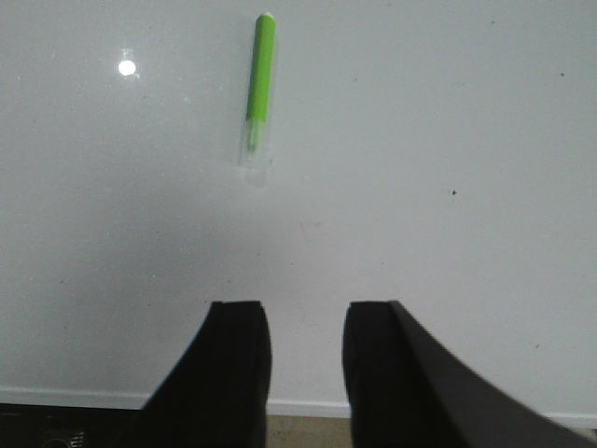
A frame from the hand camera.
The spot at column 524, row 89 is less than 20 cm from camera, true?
no
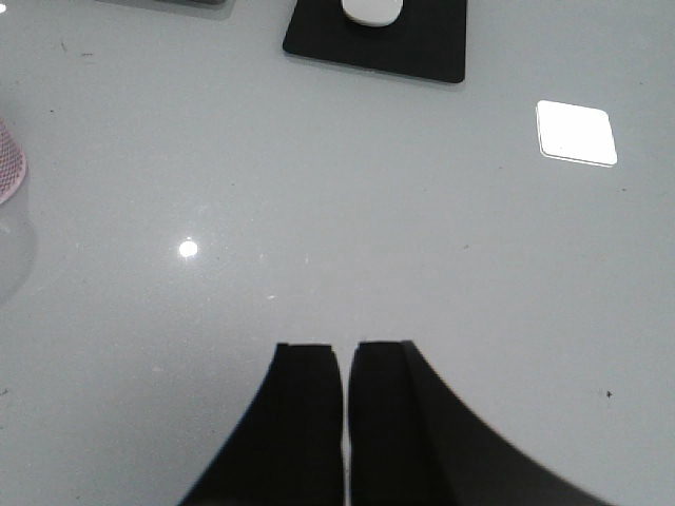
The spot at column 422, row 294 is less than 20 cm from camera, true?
no
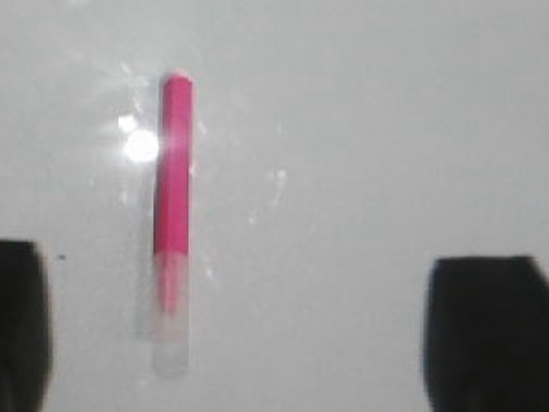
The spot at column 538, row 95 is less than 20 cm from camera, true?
no
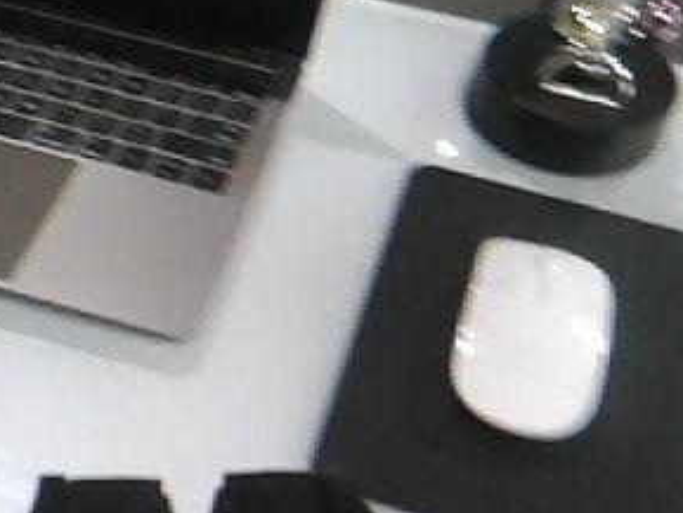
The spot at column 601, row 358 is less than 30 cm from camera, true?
no
